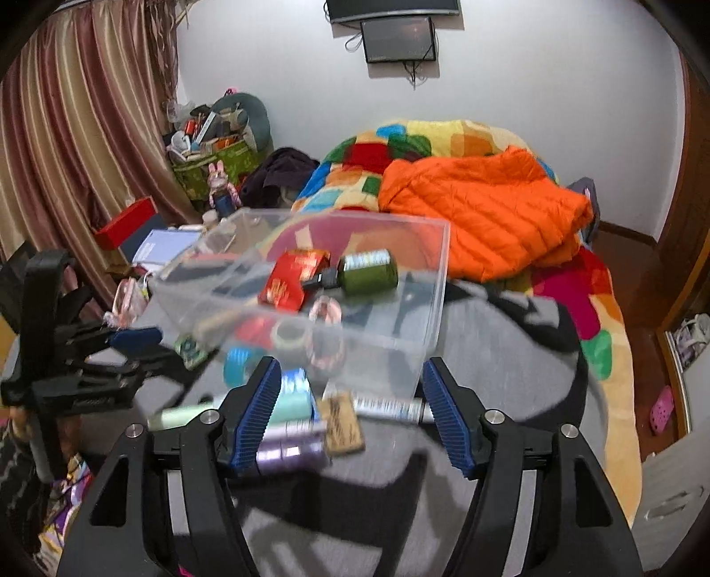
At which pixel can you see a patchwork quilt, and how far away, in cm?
(399, 147), 75.9 cm

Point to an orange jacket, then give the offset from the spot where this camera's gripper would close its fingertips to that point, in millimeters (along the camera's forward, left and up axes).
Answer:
[479,208], offset (318, -241, 196)

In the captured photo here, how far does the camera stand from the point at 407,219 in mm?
263

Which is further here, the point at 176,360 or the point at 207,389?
the point at 176,360

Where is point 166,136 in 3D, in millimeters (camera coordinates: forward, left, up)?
(1456, 1364, 1189)

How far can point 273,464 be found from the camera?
0.462 feet

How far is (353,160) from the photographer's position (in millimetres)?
774

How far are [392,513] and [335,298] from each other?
21.0cm

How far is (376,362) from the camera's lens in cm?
16.3

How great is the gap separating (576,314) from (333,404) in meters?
0.465

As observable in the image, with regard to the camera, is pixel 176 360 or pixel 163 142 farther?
pixel 163 142

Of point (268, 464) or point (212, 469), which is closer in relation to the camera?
point (212, 469)

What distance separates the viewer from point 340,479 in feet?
0.483

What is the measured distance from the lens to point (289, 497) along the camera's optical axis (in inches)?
5.40

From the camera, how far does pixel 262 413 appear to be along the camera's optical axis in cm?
8.8

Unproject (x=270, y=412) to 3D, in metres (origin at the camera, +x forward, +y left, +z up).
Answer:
(0.097, 0.030, -0.046)

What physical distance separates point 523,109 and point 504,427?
5.909ft

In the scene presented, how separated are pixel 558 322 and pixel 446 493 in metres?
0.211

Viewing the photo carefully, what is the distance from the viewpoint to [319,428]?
0.159 m
